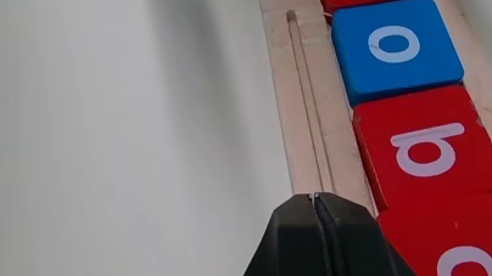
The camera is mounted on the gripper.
Operator: Verify: width of the blue tile > 1.3 cm?
Robot: yes
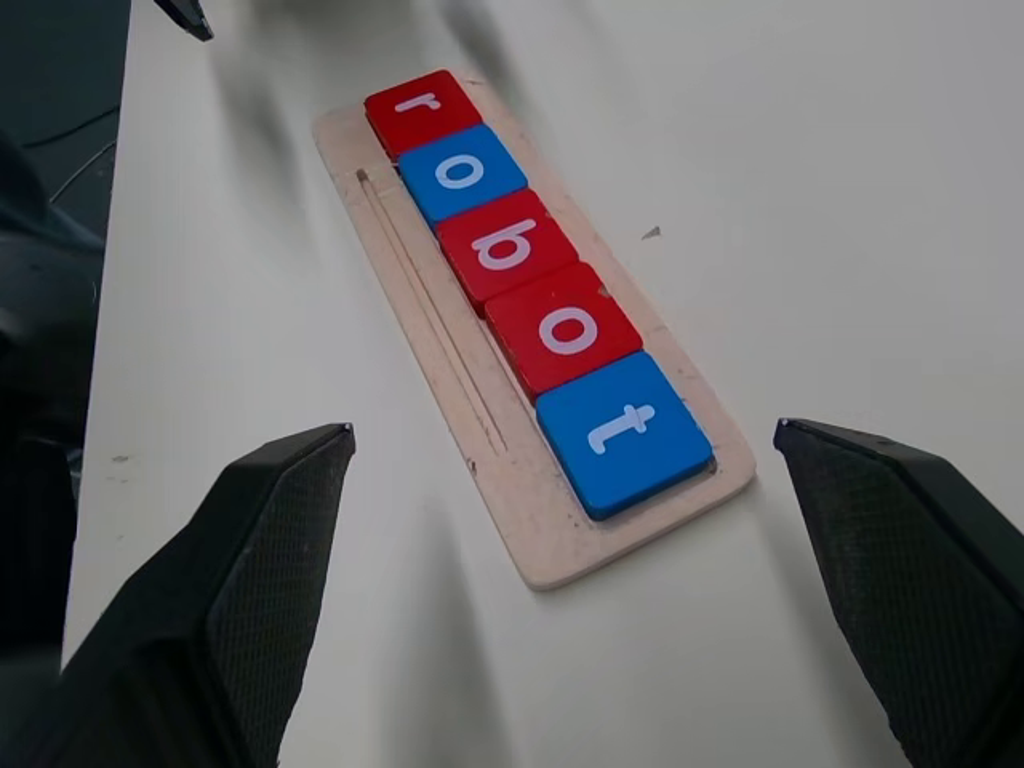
Operator: Verify: width of the red tile at (x=560, y=327) > 2 cm?
Robot: yes
